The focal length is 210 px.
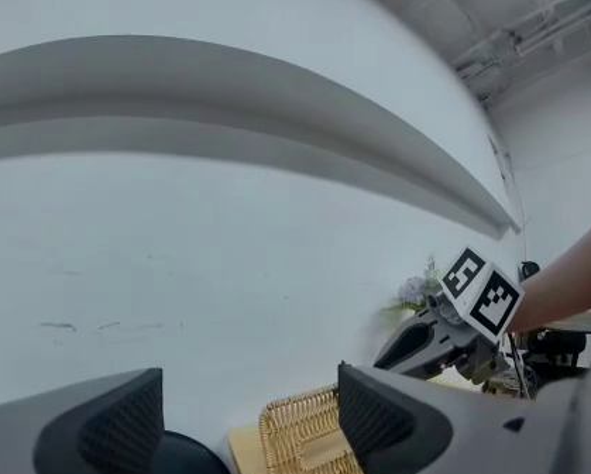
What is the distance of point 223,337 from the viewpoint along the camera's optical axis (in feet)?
1.19

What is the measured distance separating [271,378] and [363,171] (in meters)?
0.64

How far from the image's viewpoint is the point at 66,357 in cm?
19.9

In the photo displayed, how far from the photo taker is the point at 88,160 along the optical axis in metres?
0.29

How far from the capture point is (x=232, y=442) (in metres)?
0.29

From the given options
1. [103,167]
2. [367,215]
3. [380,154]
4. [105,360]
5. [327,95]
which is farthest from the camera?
[380,154]

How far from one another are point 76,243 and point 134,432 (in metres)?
0.40

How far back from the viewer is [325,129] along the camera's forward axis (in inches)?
23.97

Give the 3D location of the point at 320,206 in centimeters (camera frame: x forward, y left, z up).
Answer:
(55.4, -6.5, 7.7)

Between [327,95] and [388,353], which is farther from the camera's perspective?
[327,95]

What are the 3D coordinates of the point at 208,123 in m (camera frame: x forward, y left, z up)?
(0.441, 0.189, 0.269)

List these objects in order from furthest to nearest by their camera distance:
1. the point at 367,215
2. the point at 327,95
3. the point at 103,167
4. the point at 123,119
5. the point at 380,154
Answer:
1. the point at 380,154
2. the point at 367,215
3. the point at 327,95
4. the point at 123,119
5. the point at 103,167

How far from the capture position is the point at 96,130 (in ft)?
1.01

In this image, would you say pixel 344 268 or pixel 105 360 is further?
pixel 344 268

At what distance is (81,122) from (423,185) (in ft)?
3.83

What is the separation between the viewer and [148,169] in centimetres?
35.5

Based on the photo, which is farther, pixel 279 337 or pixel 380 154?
pixel 380 154

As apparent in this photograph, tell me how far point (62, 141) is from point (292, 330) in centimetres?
65.0

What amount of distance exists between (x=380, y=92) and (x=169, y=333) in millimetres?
764

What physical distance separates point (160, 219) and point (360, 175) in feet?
1.88

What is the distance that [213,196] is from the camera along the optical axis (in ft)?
1.36

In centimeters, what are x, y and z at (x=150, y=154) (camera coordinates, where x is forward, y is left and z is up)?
(36.2, 28.5, 18.0)

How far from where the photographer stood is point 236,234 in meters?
0.42
